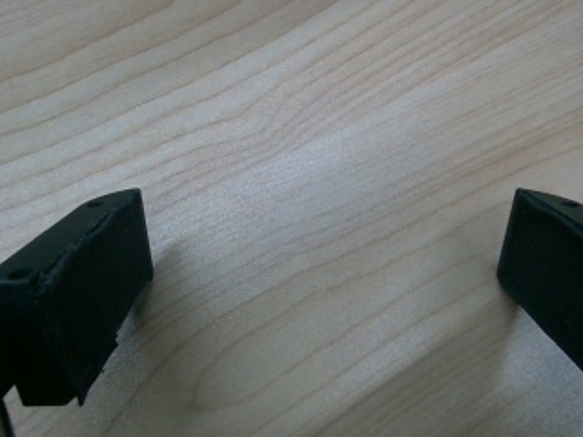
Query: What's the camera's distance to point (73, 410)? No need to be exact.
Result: Point (73, 410) sits about 9 centimeters away.
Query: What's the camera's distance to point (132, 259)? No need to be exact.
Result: Point (132, 259) sits about 8 centimeters away.
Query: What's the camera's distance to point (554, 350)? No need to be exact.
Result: Point (554, 350) sits about 9 centimeters away.
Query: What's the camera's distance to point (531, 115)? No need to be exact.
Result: Point (531, 115) sits about 12 centimeters away.
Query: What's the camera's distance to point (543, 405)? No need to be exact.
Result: Point (543, 405) sits about 9 centimeters away.
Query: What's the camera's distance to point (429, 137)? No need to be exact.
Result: Point (429, 137) sits about 12 centimeters away.
